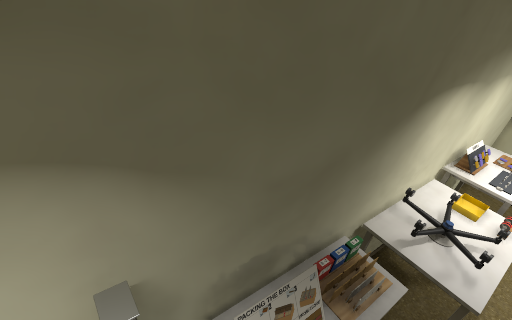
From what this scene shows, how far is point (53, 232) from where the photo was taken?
22.38 inches

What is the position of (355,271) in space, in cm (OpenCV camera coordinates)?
(53.5, 60.0, 148.6)

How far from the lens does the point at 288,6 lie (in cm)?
63.3

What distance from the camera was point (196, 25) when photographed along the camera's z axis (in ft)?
1.736

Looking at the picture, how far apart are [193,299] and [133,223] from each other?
0.521 meters

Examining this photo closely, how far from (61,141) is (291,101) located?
0.565 meters

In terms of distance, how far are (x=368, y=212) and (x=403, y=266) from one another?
1.102 metres

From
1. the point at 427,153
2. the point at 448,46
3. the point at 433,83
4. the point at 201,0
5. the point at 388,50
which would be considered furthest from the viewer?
the point at 427,153

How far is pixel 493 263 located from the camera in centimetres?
169.1

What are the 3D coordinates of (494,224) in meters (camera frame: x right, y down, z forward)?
(1.744, 0.472, 2.020)

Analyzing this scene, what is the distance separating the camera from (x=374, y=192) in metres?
1.696

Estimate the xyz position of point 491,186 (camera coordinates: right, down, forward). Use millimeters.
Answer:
(1926, 217, 2259)

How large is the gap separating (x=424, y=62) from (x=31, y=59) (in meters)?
1.353

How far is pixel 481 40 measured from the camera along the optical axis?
147.6cm

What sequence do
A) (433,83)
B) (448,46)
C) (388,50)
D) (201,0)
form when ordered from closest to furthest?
(201,0) < (388,50) < (448,46) < (433,83)

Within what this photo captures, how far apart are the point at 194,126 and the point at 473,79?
6.274 feet

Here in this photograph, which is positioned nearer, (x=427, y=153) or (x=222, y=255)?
(x=222, y=255)

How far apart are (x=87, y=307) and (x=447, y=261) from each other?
6.070ft

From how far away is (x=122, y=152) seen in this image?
57.0 cm

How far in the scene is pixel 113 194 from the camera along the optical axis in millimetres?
608

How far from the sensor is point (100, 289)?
0.729 m

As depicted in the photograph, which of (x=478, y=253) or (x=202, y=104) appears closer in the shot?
(x=202, y=104)

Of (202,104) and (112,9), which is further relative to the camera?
(202,104)
